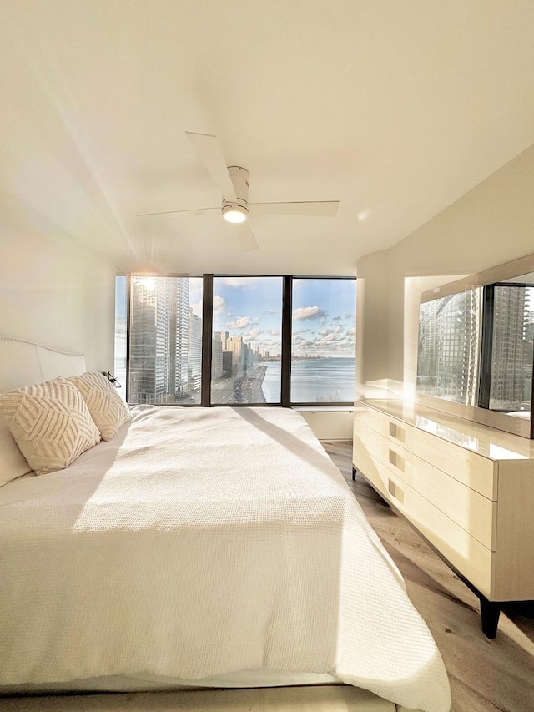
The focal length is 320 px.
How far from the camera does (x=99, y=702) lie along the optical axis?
1068 mm

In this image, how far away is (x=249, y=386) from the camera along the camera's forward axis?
4.65 metres

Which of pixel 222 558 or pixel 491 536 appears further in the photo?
pixel 491 536

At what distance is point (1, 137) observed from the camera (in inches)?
64.8

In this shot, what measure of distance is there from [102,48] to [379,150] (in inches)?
53.2

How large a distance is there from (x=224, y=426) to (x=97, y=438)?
79cm

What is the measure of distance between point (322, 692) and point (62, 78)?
248 centimetres

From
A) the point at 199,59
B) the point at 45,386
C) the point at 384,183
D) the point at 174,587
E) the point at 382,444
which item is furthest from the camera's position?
the point at 382,444

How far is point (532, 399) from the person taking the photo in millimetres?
1670

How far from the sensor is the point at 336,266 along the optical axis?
410 centimetres

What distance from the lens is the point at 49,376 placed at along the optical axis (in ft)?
7.98

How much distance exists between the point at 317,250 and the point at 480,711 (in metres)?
3.36

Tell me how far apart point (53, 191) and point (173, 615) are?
255cm

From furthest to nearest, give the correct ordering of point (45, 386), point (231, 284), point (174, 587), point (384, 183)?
point (231, 284) → point (384, 183) → point (45, 386) → point (174, 587)

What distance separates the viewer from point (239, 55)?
122 cm

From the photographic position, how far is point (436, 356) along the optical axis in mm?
2531

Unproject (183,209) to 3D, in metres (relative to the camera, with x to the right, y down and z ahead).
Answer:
(-0.66, -1.14, 2.52)

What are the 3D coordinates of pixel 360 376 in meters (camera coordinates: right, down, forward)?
(1.09, 0.23, 3.76)

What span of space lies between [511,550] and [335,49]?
2148 millimetres

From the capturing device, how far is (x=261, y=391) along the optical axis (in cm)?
465

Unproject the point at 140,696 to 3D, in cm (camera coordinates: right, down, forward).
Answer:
(-43, 116, 110)

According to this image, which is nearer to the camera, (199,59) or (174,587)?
(174,587)
